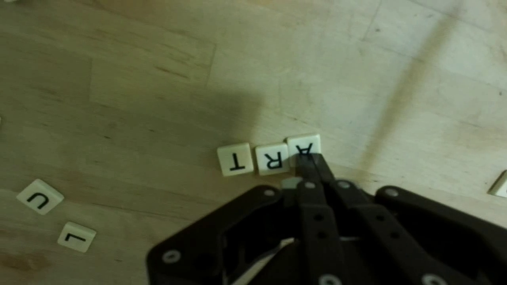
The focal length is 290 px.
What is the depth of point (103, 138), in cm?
16.1
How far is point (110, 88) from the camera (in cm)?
14.9
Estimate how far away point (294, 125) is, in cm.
16.4
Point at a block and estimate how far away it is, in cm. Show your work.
Position in the image: (304, 141)
Opposite edges: (288, 152), (320, 147)
Span in pixels = √((320 - 288)² + (152 - 147)²) = 32 px
True span ≈ 1.9 cm
Depth = focal length × true span / span in pixels = 290 × 1.9 / 32 = 17.2 cm
